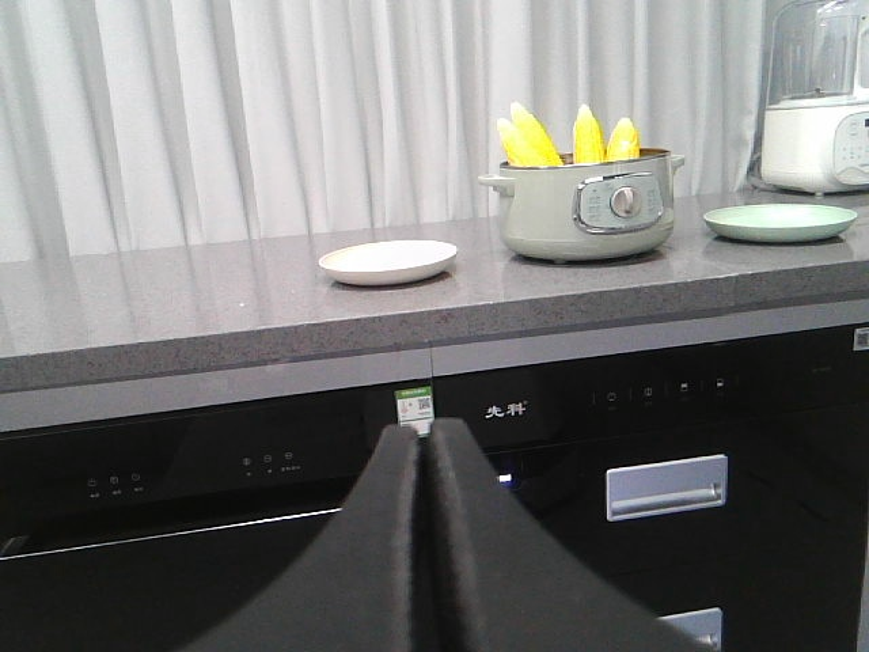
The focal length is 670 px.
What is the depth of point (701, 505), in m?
0.892
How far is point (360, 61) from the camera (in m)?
1.308
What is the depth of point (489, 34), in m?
1.313
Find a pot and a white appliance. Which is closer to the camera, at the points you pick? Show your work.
Pot: at (572, 211), depth ≈ 86.3 cm
White appliance: at (816, 116), depth ≈ 123.5 cm
Comparison: 86.3 < 123.5
Closer: pot
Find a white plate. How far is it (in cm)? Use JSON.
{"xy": [363, 270], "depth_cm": 85.8}
